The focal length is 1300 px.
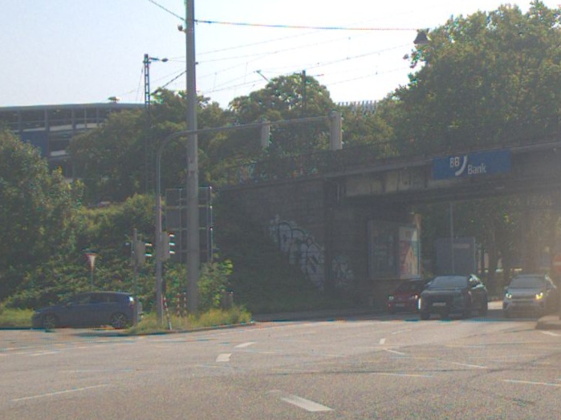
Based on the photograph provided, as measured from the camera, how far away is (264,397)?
47.9 feet

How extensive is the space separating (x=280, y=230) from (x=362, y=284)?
6202 mm

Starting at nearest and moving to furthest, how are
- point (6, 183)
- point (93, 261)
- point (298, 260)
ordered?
1. point (93, 261)
2. point (6, 183)
3. point (298, 260)

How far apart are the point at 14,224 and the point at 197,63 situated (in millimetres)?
18215

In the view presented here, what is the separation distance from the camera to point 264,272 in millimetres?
65066

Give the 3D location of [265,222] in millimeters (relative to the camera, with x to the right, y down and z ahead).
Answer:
(-769, 613, 68380)

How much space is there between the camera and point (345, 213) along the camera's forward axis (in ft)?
206

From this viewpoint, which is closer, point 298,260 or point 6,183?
point 6,183

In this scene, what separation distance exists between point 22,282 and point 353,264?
20.6m

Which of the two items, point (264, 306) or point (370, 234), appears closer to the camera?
point (264, 306)

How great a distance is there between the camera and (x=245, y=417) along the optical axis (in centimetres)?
1246

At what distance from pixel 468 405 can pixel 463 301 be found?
35.2m

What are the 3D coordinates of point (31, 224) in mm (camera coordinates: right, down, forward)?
(-11503, 679, 62438)

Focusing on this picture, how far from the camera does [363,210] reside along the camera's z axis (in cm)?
6333

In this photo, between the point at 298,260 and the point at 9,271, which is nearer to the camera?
the point at 298,260

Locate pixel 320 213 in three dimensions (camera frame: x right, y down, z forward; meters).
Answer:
(2.00, 0.16, 64.10)

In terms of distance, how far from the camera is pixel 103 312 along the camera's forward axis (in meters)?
51.9

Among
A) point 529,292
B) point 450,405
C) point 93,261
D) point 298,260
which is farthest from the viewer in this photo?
point 298,260

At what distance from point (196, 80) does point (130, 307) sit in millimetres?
9602

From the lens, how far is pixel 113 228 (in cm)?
7048

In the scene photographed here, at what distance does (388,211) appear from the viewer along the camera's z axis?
71.5m

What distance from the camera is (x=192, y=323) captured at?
4500 cm

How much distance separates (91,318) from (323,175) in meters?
16.3
